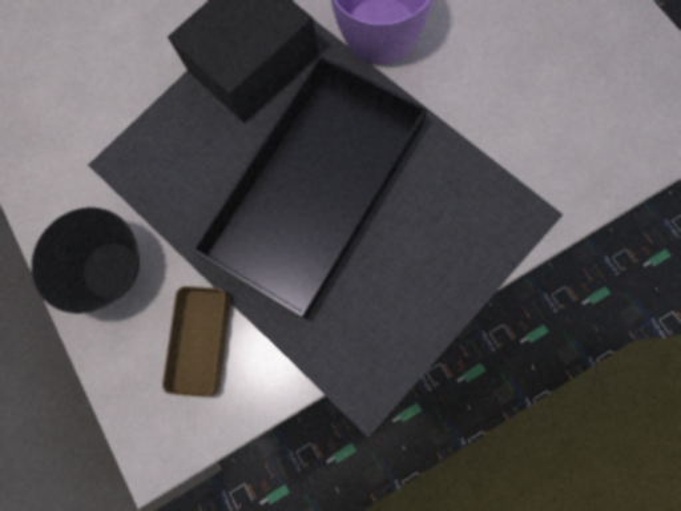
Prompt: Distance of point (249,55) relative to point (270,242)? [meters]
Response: 0.24

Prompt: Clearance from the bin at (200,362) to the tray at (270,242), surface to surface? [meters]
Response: 0.02

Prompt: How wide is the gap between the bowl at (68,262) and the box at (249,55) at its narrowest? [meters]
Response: 0.20

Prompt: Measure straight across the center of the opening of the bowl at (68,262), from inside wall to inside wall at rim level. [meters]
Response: 0.13

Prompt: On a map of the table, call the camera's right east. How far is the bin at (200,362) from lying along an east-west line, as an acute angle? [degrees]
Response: 85

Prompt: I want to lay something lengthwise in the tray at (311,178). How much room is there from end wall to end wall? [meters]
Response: 0.30

